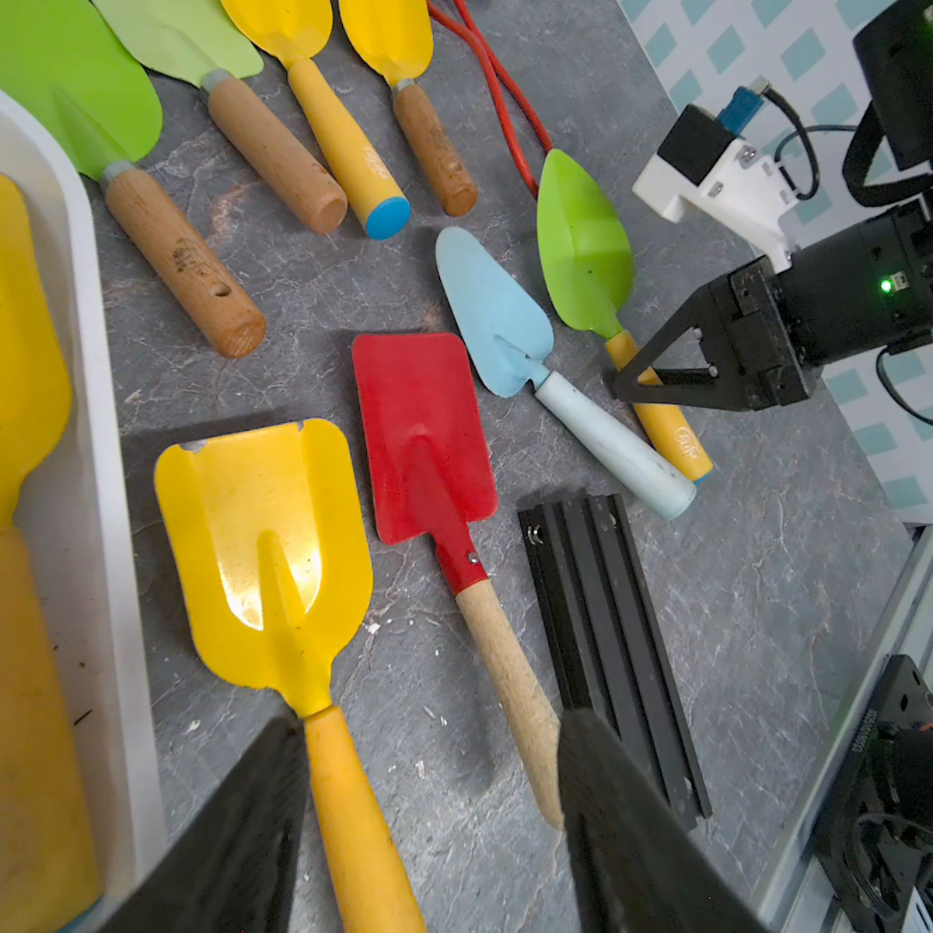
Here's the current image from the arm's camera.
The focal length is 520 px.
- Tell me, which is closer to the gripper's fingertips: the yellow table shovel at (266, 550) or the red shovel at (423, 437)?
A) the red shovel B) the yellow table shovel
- B) the yellow table shovel
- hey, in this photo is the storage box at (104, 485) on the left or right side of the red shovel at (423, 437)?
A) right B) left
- B) left
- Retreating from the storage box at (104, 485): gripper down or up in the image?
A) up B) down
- B) down
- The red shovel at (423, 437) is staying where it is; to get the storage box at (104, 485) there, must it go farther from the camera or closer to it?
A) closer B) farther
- B) farther
